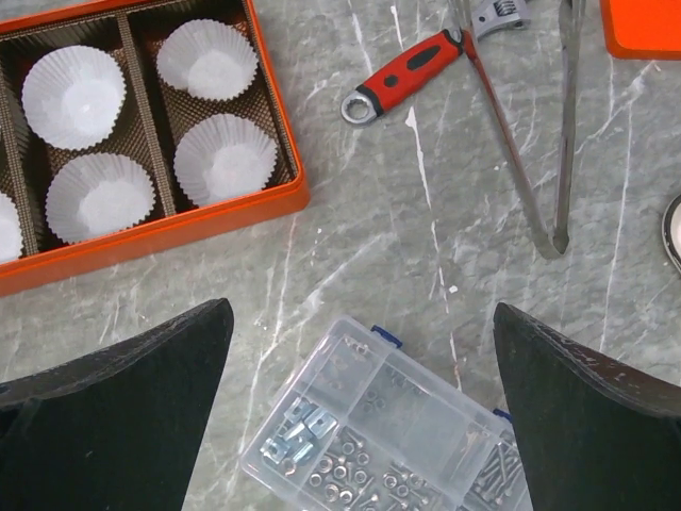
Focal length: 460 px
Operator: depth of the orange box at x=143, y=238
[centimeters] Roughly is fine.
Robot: 37
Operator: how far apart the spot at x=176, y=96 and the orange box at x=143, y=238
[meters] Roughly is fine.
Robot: 0.13
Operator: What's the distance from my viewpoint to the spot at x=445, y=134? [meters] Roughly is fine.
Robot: 0.42
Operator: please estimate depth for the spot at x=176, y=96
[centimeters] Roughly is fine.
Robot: 41
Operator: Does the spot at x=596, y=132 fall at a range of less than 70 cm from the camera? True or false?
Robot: True.
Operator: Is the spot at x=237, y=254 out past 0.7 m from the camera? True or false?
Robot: False.
